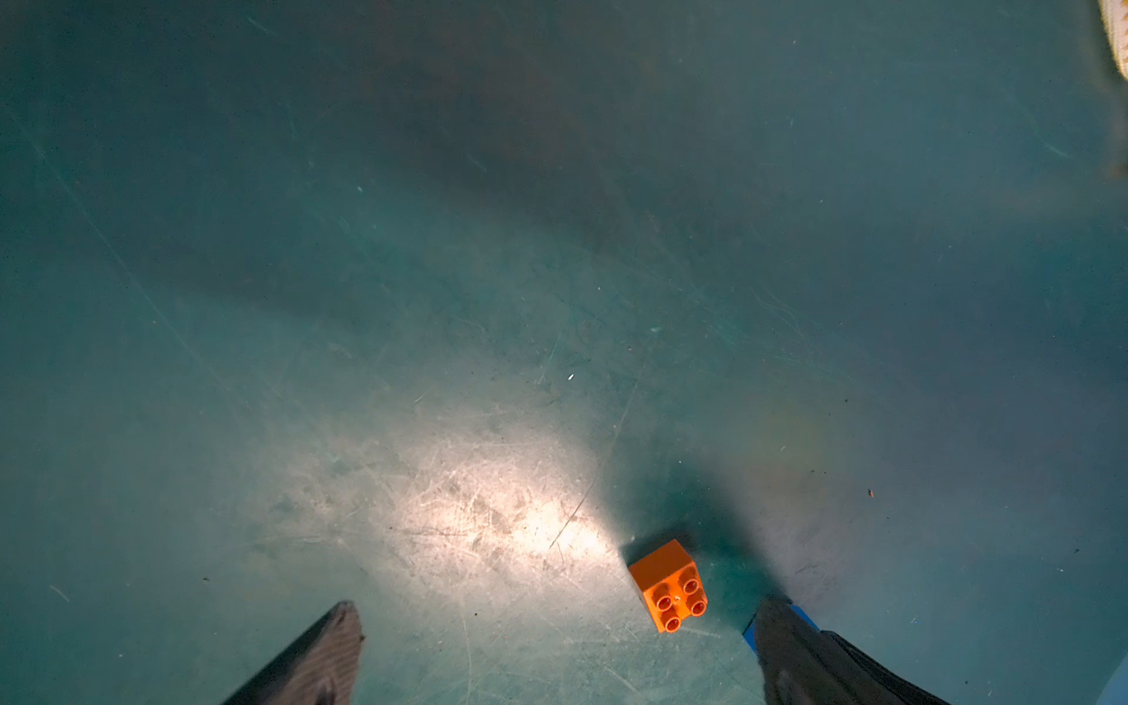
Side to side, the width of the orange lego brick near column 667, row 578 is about 3.2 cm.
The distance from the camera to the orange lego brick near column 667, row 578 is 20.6 cm.
